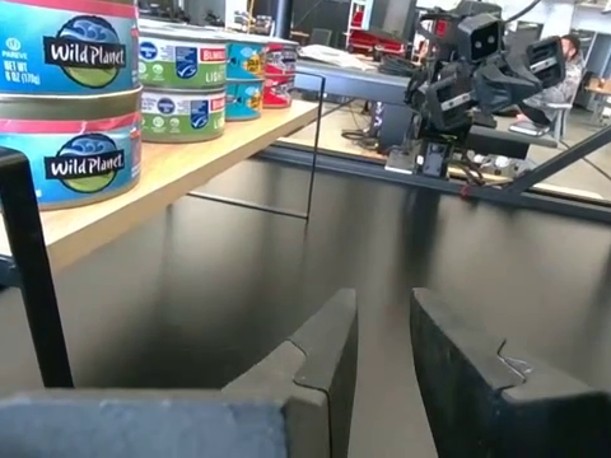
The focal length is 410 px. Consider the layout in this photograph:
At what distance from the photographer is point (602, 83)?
3.00 metres

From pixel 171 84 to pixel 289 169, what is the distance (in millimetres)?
502

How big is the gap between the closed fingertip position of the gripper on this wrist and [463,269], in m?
0.42

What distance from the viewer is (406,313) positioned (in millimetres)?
396

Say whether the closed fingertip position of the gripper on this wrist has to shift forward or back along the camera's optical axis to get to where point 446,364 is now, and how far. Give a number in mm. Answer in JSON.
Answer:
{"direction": "back", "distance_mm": 36}

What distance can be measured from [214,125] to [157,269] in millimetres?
199

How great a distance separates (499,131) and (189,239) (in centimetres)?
90.9

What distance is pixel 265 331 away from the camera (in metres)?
0.36

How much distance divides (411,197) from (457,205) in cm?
7.9

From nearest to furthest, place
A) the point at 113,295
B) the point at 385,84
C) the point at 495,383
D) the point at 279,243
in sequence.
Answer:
1. the point at 495,383
2. the point at 113,295
3. the point at 279,243
4. the point at 385,84

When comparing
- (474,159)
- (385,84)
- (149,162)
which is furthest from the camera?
(385,84)

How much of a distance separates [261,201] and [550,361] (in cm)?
42.4

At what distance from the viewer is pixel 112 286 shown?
1.313 feet

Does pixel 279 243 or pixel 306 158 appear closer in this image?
pixel 279 243

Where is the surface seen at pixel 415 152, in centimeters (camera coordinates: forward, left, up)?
(86.4, -23.6, 16.5)

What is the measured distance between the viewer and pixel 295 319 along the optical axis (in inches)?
14.79

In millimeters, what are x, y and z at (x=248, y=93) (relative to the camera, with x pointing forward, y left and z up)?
(361, 48, 116)

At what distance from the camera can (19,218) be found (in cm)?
13.8

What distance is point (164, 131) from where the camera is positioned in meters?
0.27

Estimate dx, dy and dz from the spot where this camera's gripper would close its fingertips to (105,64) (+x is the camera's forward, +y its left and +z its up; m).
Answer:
(0.060, 0.098, 0.084)

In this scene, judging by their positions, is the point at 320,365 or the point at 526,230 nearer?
the point at 320,365

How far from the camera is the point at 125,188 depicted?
20.0 centimetres

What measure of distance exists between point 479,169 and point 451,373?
0.78 meters

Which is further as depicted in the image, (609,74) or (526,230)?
(609,74)

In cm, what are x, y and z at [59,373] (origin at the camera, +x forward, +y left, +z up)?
(16.5, 9.3, -5.5)

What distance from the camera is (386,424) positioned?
10.93 inches

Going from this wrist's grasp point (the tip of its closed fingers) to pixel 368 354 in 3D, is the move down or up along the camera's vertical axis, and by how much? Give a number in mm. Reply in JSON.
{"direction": "down", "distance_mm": 85}
